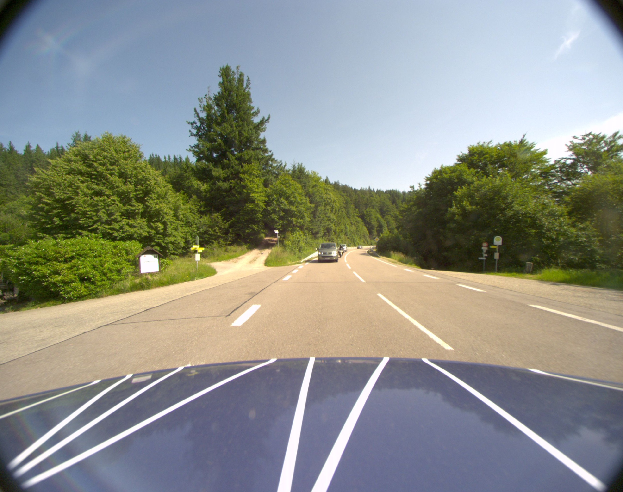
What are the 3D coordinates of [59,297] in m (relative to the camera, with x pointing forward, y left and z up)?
(11.80, 13.63, -2.66)

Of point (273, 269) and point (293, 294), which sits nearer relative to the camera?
point (293, 294)

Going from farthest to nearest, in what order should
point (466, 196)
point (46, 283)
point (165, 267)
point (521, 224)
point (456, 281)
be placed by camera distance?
point (466, 196)
point (521, 224)
point (165, 267)
point (46, 283)
point (456, 281)

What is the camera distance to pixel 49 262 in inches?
464

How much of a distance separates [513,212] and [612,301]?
13.8 m

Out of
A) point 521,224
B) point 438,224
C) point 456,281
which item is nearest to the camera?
point 456,281

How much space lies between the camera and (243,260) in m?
23.9

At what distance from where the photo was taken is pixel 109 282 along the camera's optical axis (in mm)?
12576

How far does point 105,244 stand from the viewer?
46.6 ft

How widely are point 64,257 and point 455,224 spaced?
2848 cm

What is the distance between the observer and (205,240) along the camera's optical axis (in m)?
29.1

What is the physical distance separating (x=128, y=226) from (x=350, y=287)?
721 inches

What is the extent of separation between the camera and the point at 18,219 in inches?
1922

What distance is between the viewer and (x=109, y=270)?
41.8 feet

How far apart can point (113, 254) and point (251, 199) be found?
17499 millimetres

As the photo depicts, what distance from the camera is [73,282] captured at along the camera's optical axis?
38.2 ft

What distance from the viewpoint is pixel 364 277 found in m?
11.6

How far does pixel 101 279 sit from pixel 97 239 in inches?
171

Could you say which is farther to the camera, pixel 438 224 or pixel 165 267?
pixel 438 224

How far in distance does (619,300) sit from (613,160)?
27793 millimetres

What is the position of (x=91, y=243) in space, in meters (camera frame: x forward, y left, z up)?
(13.57, 13.73, 0.28)

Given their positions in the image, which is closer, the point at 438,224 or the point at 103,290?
the point at 103,290

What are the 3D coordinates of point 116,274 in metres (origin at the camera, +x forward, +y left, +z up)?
(13.15, 11.80, -1.57)
